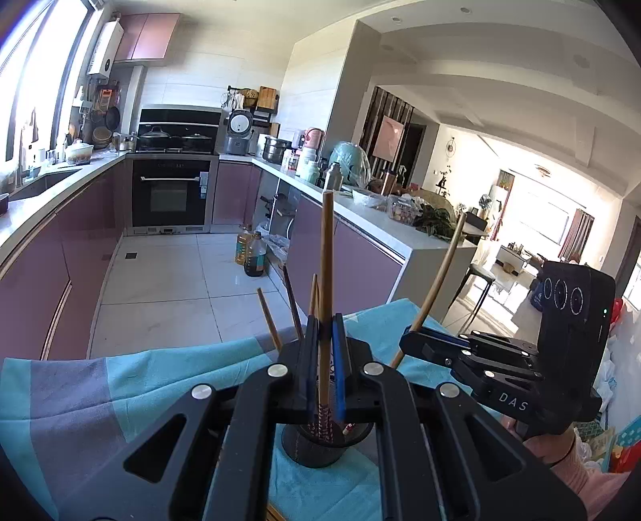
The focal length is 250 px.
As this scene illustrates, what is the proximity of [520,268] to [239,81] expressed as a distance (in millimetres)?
5352

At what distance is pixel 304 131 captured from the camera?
1766 millimetres

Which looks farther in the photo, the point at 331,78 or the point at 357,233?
the point at 331,78

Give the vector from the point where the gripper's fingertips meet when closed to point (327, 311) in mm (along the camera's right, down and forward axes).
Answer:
(2, -10, -13)

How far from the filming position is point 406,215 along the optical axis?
1.033m

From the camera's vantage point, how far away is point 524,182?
12.696ft

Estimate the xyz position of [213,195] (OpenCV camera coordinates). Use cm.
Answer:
(-101.3, -59.3, 208.4)

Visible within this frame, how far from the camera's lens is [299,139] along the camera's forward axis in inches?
71.24

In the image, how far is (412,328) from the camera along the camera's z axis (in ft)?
0.555

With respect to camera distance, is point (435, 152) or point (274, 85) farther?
point (435, 152)

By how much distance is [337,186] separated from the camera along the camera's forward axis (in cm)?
139.9

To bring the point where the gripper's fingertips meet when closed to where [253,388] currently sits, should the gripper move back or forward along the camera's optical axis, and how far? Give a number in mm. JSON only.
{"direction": "back", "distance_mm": 63}

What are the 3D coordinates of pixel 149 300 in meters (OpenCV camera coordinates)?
(-1.087, 0.257, 1.253)

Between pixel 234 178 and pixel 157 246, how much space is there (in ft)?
3.087

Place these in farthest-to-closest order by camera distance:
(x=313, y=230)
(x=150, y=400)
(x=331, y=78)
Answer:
(x=331, y=78) > (x=313, y=230) > (x=150, y=400)

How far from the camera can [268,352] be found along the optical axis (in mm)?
361

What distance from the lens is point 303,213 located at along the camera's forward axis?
1.371 meters

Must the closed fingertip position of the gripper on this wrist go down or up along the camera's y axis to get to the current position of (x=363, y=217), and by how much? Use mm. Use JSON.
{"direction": "up", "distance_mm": 201}

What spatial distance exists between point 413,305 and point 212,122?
2.488 metres

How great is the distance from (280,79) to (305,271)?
232.2 cm

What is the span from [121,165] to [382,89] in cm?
346.6

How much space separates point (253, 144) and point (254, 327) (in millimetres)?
1905

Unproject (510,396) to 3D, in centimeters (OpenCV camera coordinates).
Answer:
(10.5, 7.7, 9.2)

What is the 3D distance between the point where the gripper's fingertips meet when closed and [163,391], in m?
0.264

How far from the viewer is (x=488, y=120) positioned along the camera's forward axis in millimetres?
2822

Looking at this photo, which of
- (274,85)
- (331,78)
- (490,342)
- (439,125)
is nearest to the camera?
(490,342)

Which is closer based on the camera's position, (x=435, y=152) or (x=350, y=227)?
(x=350, y=227)
